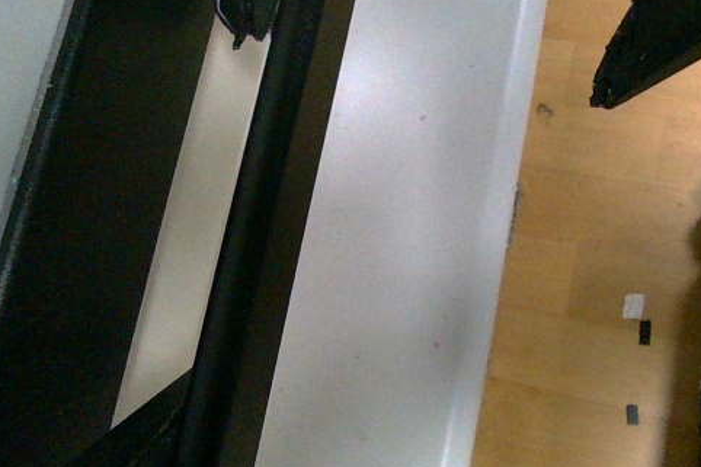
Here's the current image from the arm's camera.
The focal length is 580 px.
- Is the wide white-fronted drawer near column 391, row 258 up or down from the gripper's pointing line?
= down
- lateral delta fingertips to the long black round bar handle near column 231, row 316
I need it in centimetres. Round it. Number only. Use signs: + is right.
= -3
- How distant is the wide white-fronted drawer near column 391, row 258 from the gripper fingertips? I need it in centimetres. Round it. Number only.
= 15
